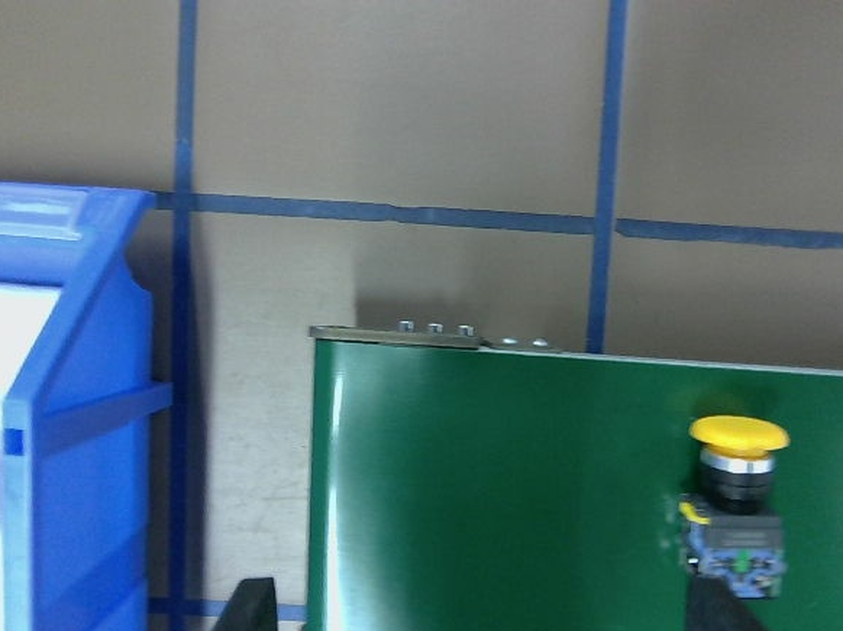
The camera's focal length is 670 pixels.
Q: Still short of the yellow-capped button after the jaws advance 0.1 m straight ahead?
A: Yep
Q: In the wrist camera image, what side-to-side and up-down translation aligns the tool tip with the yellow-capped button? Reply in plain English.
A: Go 0.127 m to the right and 0.001 m up.
